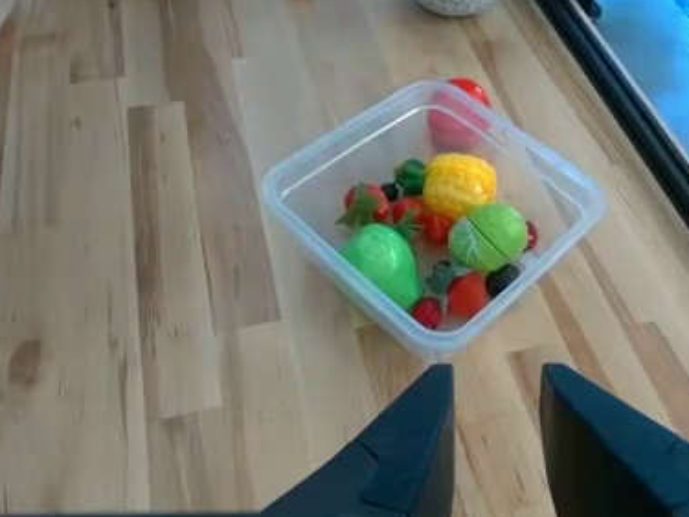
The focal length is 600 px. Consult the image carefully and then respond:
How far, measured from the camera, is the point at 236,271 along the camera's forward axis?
43.3 centimetres

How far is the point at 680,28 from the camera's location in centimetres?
222.9

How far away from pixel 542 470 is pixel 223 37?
0.478 m

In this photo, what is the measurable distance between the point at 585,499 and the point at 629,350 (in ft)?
1.164

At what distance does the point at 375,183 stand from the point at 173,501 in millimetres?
256

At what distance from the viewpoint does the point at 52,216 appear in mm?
467

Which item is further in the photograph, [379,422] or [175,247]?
[175,247]

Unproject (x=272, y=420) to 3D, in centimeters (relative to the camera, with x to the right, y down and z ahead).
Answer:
(-4.2, 9.8, 36.7)

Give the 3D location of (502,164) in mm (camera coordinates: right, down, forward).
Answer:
(116, -68, 426)

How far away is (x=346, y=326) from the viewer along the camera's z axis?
40.4 centimetres

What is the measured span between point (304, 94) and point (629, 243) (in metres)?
0.306

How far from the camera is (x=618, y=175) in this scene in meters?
0.484

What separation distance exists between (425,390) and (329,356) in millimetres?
305

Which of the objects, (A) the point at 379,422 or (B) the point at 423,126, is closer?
(A) the point at 379,422

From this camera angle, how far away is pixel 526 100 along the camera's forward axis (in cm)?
53.9

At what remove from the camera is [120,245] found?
44.9 cm

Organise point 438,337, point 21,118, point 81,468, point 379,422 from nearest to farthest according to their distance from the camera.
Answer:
point 379,422 < point 438,337 < point 81,468 < point 21,118

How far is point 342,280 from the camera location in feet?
1.155

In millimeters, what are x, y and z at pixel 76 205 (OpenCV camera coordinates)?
(-192, -38, 473)

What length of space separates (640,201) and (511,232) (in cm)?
16.3

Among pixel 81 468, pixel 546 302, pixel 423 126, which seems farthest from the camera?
pixel 423 126

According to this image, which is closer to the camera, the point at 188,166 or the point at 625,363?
the point at 625,363

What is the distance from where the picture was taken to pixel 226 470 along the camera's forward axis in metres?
0.351
